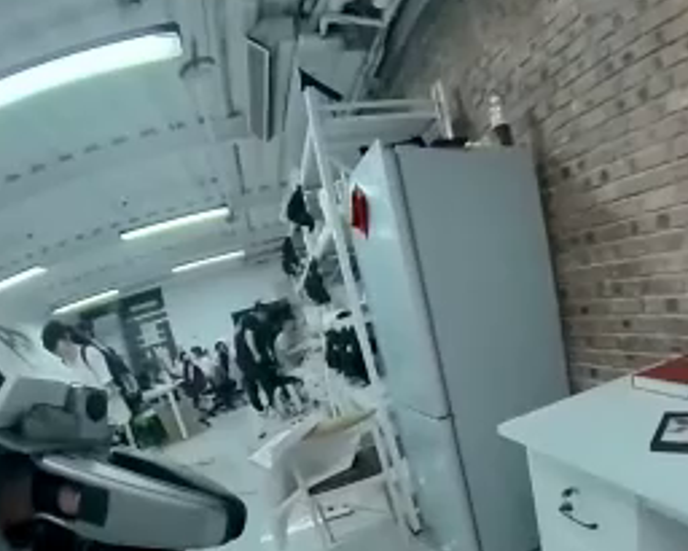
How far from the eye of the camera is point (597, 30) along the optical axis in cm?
104.4

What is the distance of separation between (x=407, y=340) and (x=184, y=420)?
4110mm

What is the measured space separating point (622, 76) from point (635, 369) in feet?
2.909

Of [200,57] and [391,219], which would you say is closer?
[391,219]

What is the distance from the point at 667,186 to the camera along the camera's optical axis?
88.5 centimetres

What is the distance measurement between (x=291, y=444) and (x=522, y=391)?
84.5cm

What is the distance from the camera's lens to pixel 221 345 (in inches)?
186.12

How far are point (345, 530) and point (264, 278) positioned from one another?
342.3 cm

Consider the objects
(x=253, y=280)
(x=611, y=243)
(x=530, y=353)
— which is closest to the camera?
(x=611, y=243)

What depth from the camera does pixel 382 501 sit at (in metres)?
1.989

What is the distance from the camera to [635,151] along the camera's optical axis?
979mm

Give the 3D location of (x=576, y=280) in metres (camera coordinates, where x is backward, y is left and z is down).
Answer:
(-1.279, -0.790, -0.017)

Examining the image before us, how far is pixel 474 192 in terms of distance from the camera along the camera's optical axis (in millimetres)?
1279

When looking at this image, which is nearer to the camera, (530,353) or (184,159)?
(530,353)

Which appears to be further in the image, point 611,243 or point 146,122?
point 146,122

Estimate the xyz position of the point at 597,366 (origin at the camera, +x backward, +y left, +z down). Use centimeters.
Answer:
(-120.1, -86.8, 28.0)

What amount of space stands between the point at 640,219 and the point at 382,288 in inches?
33.42

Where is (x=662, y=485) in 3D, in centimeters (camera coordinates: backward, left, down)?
(-38.4, -42.4, 26.5)

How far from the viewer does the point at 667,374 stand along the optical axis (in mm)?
714

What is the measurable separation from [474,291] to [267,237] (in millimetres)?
3910

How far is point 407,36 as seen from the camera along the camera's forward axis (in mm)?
2328

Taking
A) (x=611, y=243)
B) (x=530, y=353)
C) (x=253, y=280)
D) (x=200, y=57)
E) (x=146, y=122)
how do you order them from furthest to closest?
(x=253, y=280), (x=146, y=122), (x=200, y=57), (x=530, y=353), (x=611, y=243)

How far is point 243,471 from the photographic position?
3.163 m
